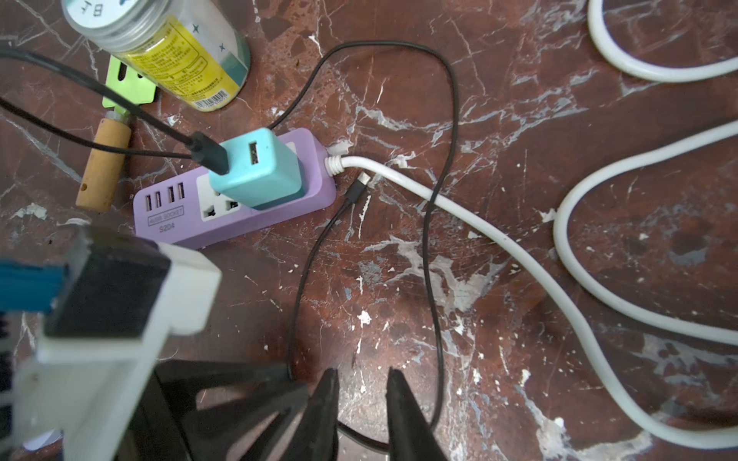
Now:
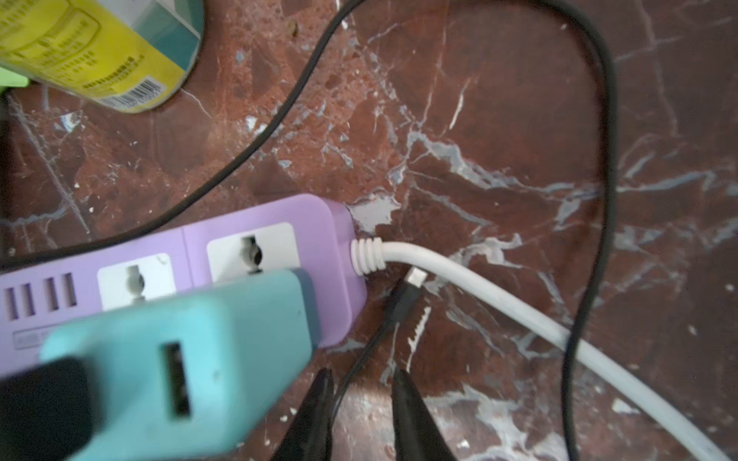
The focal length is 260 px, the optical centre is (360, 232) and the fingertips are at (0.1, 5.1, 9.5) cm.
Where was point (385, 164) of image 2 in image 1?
[345, 124]
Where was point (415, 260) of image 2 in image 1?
[359, 164]
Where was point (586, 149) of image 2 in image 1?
[444, 105]
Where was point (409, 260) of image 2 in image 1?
[356, 164]
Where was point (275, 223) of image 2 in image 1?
[286, 142]
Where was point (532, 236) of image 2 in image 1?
[421, 151]
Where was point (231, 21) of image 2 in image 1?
[264, 61]
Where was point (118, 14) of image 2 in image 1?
[215, 58]
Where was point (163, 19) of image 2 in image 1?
[232, 60]
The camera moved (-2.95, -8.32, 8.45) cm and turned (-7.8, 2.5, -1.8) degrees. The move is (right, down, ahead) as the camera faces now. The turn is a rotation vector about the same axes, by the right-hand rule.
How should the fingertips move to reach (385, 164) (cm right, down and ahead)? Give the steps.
Same point in image 1: (345, 124)
Lens distortion: small, but non-square pixels can throw off triangulation
Estimated depth: about 11.3 cm
Right of the camera: about 1.1 cm
Down from the camera: about -2.8 cm
From the fingertips = (right, down, depth) - fingertips = (1.1, -2.8, 11.3) - (0.1, 5.1, 9.5) = (1.0, -7.9, 1.8) cm
Would closing now pinch that exact spot? no
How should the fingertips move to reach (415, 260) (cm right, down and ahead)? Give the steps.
Same point in image 1: (359, 164)
Lens distortion: small, but non-square pixels can throw off triangulation
Estimated depth: about 10.0 cm
Right of the camera = (x - centre x) * depth / focal length = (415 - 360) * 10.0 / 260 = 2.1 cm
Down from the camera = (y - centre y) * depth / focal length = (260 - 232) * 10.0 / 260 = 1.1 cm
From the fingertips = (right, down, depth) - fingertips = (2.1, 1.1, 10.0) - (0.1, 5.1, 9.5) = (2.0, -4.0, 0.5) cm
Would closing now pinch that exact spot? no
